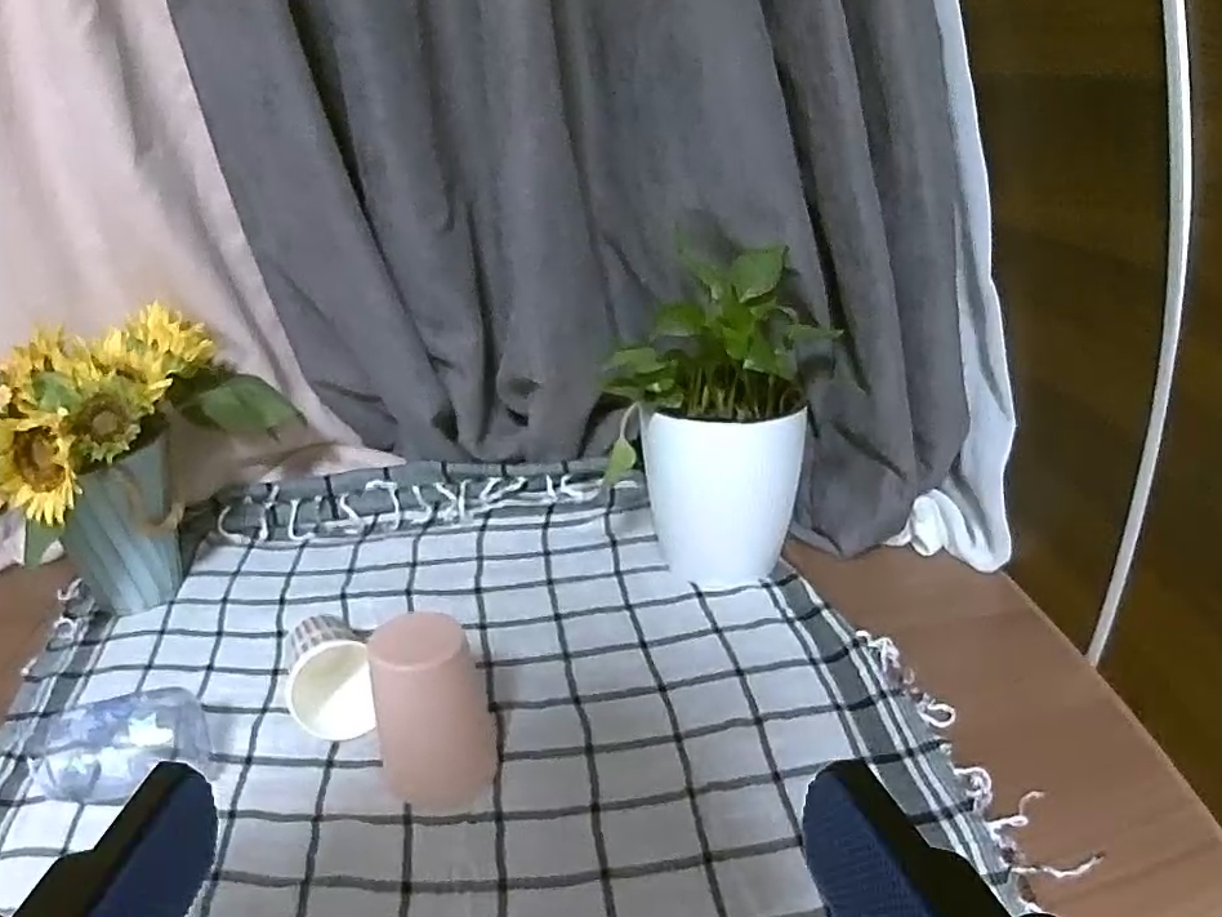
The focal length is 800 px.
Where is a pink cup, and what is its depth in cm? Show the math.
Location: (435, 725)
Endpoints: (376, 720), (486, 703)
Apparent span = sqrt((486 - 376)^2 + (720 - 703)^2) = 111 px
True span ≈ 6.5 cm
Depth = focal length * true span / apparent span = 800 * 6.5 / 111 = 46.8 cm
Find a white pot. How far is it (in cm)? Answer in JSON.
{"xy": [722, 481], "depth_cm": 59.8}
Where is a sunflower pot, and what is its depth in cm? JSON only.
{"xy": [120, 533], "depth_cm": 65.8}
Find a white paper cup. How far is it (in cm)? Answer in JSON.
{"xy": [328, 655], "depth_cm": 51.5}
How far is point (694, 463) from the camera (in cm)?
59.8
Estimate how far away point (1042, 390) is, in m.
0.538
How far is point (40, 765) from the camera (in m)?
0.515
